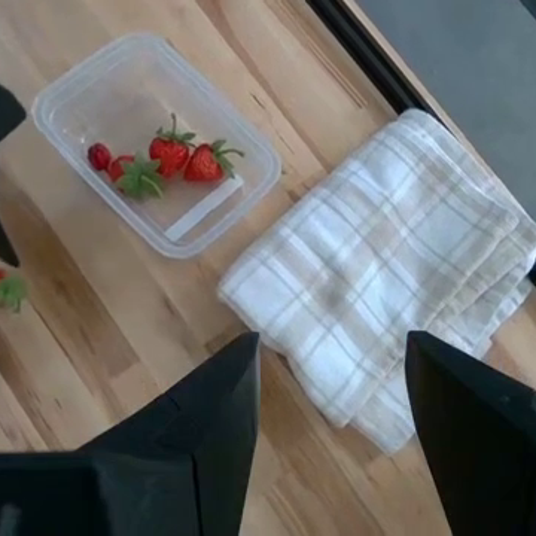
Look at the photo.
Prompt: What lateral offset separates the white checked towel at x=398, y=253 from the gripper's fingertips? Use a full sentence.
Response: To line the gripper up with the white checked towel at x=398, y=253, it needs to move 74 millimeters to the right.

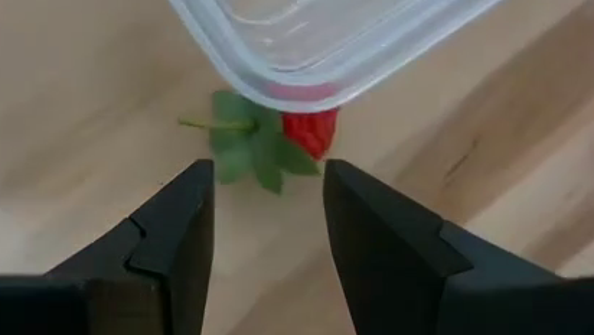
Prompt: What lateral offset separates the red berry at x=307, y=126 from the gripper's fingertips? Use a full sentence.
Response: To line the gripper up with the red berry at x=307, y=126, it needs to move 14 millimeters to the right.

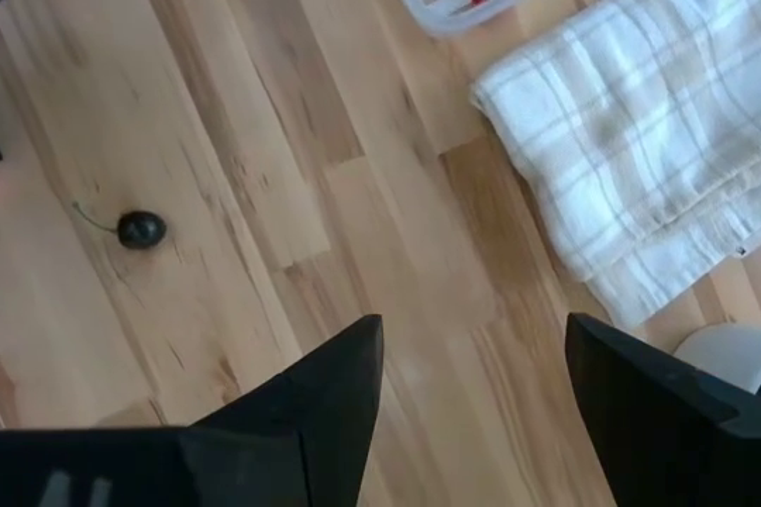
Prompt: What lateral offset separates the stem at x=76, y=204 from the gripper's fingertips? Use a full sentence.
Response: To line the gripper up with the stem at x=76, y=204, it needs to move 237 millimeters to the left.

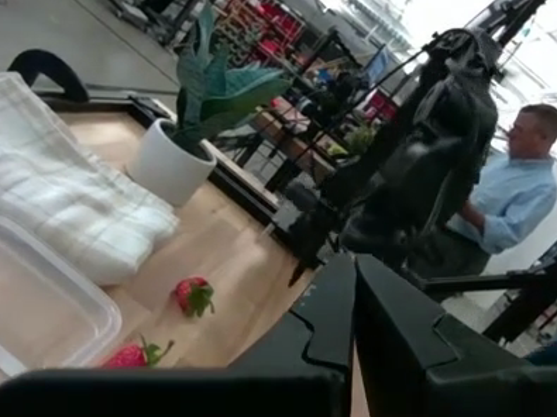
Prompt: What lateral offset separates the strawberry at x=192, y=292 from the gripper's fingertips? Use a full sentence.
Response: To line the gripper up with the strawberry at x=192, y=292, it needs to move 133 millimeters to the left.

